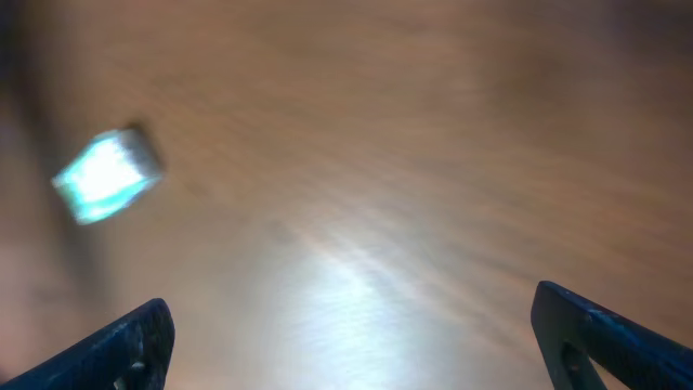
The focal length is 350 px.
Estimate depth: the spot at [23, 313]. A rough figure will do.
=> 0.44 m
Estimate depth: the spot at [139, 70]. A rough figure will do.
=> 0.31 m
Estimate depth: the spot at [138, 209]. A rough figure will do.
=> 0.34 m
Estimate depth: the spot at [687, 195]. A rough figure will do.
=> 0.18 m
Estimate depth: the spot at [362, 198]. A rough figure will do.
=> 0.25 m
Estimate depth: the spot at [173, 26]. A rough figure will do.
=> 0.29 m
